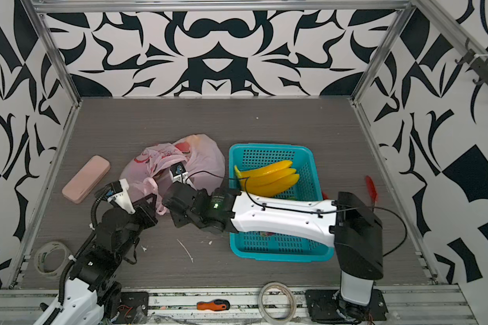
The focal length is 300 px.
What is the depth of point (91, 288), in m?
0.57
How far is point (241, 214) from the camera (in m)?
0.54
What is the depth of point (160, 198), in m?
0.63
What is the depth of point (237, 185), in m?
0.93
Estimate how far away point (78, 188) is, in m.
0.94
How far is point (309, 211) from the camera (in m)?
0.49
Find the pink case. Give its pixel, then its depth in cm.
(78, 187), 94.4 cm
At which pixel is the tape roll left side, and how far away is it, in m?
(45, 247), 0.814 m
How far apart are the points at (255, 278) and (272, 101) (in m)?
0.72
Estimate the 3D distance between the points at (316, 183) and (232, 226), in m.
0.42
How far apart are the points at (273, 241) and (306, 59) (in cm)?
69.8
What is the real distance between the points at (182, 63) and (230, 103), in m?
0.28
